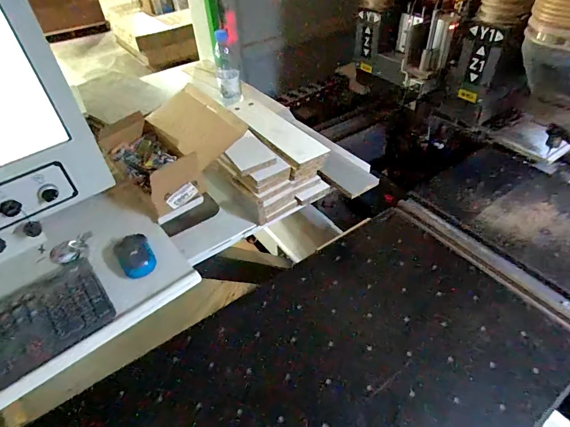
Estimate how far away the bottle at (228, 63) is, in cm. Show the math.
Opposite edges: (221, 28), (230, 104)
True span ≈ 21.2 cm
Span in the image = √((230 - 221)² + (104 - 28)²) = 77 px
Focal length ≈ 370 px
Depth = focal length · true span / span in the image = 370 · 21.2 / 77 = 101.9 cm
